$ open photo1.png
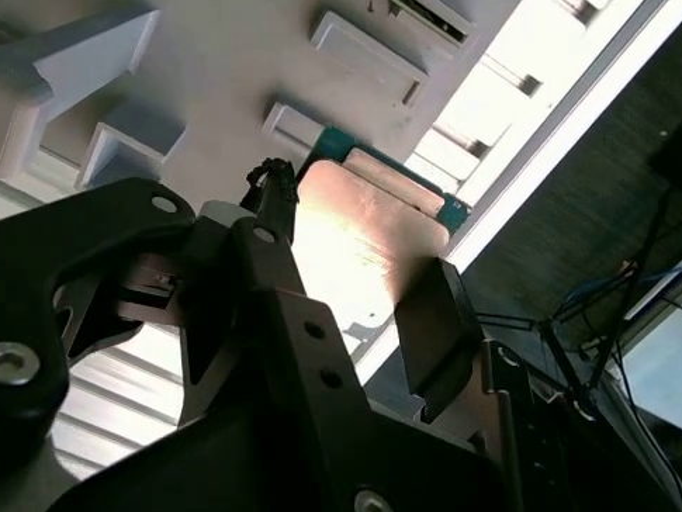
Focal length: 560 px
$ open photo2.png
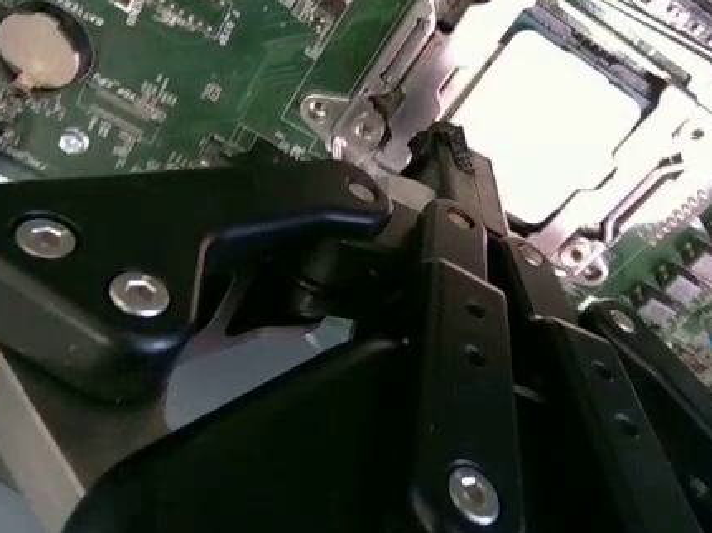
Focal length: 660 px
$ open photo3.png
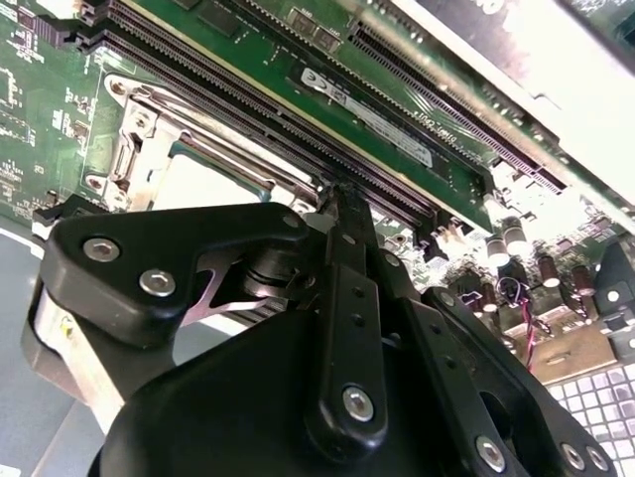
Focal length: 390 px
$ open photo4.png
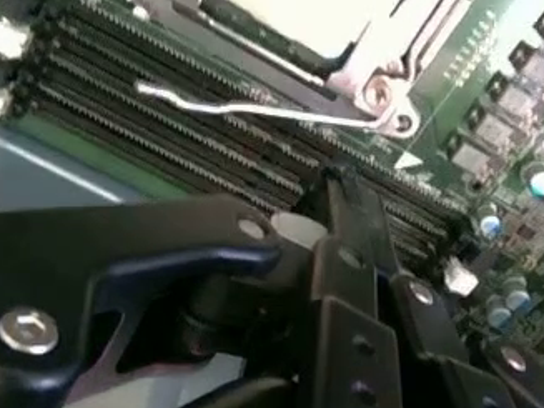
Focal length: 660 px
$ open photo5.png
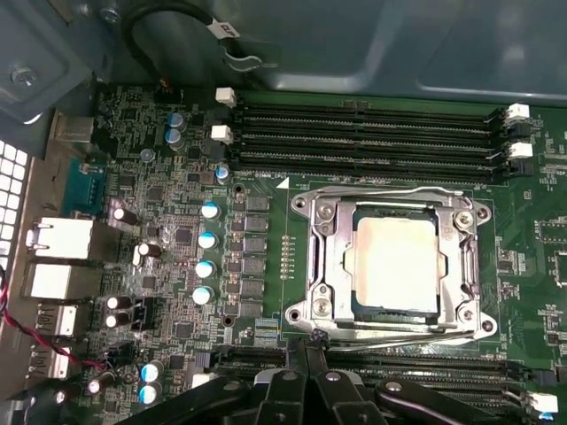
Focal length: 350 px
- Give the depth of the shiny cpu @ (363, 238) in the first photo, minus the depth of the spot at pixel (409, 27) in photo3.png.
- 101 mm
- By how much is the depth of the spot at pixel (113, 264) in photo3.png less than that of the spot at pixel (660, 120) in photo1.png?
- 1087 mm
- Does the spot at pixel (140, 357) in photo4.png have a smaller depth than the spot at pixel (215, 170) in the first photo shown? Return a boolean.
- true
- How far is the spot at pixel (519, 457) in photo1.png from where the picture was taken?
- approximately 86 mm
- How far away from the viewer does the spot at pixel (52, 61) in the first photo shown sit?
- approximately 167 mm
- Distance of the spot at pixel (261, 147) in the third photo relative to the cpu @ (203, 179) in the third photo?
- approximately 28 mm
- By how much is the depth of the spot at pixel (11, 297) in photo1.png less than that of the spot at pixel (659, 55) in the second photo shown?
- 77 mm
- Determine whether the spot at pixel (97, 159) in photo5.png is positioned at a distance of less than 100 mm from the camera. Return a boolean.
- false
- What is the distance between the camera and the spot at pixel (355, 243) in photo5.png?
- approximately 171 mm
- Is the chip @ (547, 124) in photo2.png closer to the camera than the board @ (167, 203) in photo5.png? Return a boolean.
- true
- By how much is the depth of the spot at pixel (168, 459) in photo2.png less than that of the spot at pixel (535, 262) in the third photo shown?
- 106 mm
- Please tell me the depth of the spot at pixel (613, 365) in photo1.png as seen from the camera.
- approximately 1232 mm
